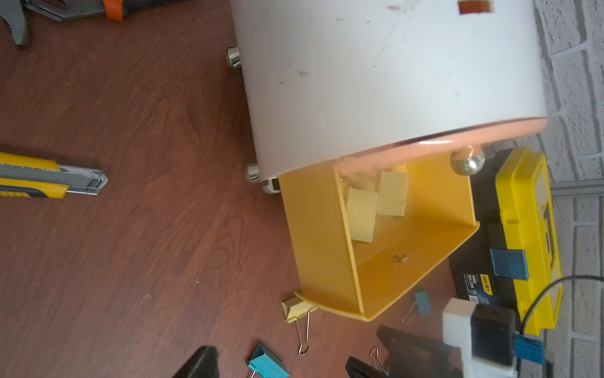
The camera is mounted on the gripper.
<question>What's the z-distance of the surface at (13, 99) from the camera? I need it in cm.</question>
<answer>About 20.3 cm.</answer>
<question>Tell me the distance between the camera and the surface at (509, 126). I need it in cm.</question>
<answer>About 14.0 cm.</answer>
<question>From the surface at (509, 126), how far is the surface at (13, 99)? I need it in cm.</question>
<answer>About 34.3 cm.</answer>
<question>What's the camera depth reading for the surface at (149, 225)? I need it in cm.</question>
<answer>About 24.8 cm.</answer>
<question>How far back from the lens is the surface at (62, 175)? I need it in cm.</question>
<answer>About 20.4 cm.</answer>
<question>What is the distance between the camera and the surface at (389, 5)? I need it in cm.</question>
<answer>About 13.7 cm.</answer>
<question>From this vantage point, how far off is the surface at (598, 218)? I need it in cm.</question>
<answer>About 61.6 cm.</answer>
